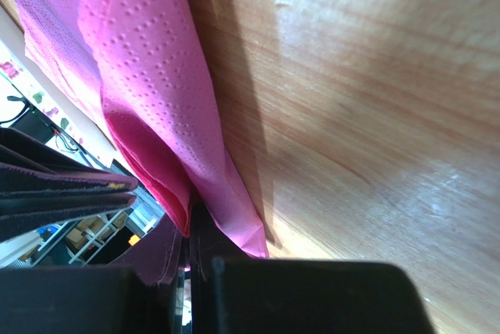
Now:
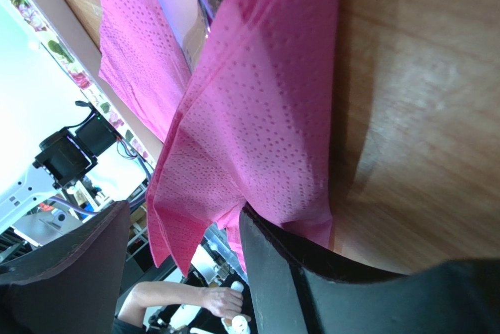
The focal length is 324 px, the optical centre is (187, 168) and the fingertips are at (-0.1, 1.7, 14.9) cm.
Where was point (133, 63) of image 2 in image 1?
[51, 32]
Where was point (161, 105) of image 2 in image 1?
[84, 76]
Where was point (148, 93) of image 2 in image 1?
[70, 64]
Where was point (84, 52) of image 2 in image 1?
[8, 36]
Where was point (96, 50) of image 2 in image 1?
[21, 34]
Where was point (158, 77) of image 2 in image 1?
[75, 43]
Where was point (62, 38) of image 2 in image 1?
out of view
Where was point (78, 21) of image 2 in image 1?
out of view
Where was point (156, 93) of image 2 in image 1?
[77, 62]
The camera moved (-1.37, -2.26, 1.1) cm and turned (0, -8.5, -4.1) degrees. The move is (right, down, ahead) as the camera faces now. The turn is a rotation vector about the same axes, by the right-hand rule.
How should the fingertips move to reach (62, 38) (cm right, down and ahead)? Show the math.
In image 1: out of view, so can't triangulate
Depth by eye ≈ 19.8 cm
Right of the camera = (x - centre x) * depth / focal length = (62 - 187) * 19.8 / 324 = -7.6 cm
Down from the camera = (y - centre y) * depth / focal length = (38 - 168) * 19.8 / 324 = -7.9 cm
Offset = (right, down, depth) - fingertips = (-7.6, -7.9, 19.8) - (-0.1, 1.7, 14.9) = (-7.5, -9.6, 4.9) cm
Is that point where the fingertips would close? no
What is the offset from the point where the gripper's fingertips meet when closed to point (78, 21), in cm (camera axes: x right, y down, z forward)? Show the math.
In image 1: out of view, so can't triangulate
Depth by eye ≈ 20.4 cm
Right of the camera = (x - centre x) * depth / focal length = (78 - 187) * 20.4 / 324 = -6.9 cm
Down from the camera = (y - centre y) * depth / focal length = (21 - 168) * 20.4 / 324 = -9.3 cm
Offset = (right, down, depth) - fingertips = (-6.9, -9.3, 20.4) - (-0.1, 1.7, 14.9) = (-6.8, -11.0, 5.5) cm
Is that point where the fingertips would close? no
